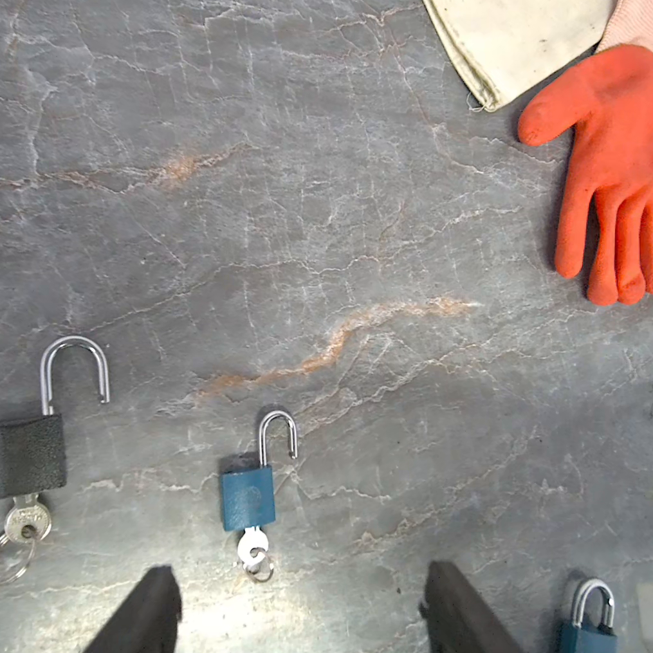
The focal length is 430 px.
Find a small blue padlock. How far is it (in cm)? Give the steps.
Pixel: (588, 643)
Opposite edges: (561, 634), (616, 643)
Apparent size = sqrt((616 - 561)**2 + (643 - 634)**2) = 56 px
Physical size ~ 3.5 cm
Depth = focal length * physical size / apparent size = 430 * 3.5 / 56 = 26.9 cm
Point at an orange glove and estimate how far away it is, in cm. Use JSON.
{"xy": [614, 96], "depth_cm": 28.8}
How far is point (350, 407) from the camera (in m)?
0.23
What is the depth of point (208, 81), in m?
0.22
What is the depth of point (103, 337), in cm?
19.5
